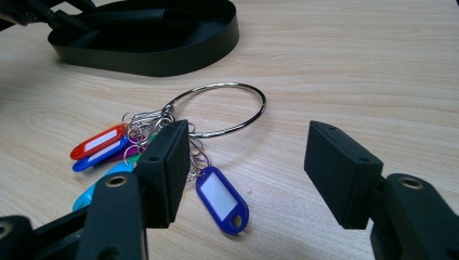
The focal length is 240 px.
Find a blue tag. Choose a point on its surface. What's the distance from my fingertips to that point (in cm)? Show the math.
Where the fingertips would meet: pixel (247, 143), depth ≈ 11.2 cm
Blue tag: pixel (222, 198), depth ≈ 14.0 cm
Forward = object depth − fingertip depth = 14.0 − 11.2 = 2.8 cm
Right of the fingertips ≈ -1.3 cm
Down from the fingertips ≈ 3.5 cm
Straight-line distance = √(forward² + right² + down²) = √(2.8² + (-1.3)² + 3.5²) = 4.7 cm
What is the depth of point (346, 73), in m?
0.217
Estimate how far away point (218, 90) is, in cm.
23.0
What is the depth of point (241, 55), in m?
0.268
